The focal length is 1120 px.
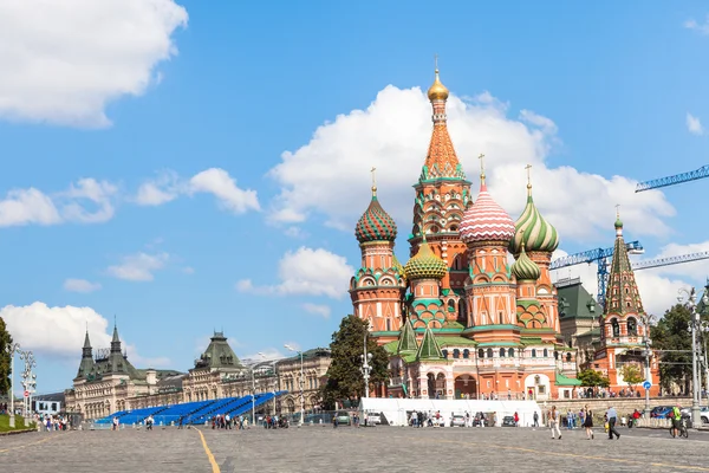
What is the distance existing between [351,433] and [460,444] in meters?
20.5

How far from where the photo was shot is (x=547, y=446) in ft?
107

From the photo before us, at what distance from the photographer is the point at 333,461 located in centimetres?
2461

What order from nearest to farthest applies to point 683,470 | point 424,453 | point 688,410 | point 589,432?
point 683,470 < point 424,453 < point 589,432 < point 688,410

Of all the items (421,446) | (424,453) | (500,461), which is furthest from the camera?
(421,446)

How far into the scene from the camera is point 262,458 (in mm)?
27609

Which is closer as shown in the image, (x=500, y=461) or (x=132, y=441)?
(x=500, y=461)

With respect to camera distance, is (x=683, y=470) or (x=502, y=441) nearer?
(x=683, y=470)

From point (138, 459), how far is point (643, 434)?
88.8ft

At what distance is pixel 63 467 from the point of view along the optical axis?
24.5 m

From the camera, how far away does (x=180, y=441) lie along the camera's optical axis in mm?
45469

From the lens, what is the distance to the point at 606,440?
1565 inches

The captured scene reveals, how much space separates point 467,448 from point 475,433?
889 inches

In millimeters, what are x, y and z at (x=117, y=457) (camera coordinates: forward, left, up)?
(30172, 6390, -5944)

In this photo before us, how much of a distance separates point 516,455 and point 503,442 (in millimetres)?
11390

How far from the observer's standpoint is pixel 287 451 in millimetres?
32094

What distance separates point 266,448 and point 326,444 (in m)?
3.74

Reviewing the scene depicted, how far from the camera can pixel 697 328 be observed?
196ft

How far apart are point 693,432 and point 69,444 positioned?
2760cm

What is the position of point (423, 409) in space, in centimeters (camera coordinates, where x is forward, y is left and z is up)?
(7969, -492, -1233)

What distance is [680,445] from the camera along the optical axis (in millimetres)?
32281

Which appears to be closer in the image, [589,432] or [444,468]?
[444,468]

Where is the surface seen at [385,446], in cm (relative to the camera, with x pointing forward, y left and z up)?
(3359, -94, -630)
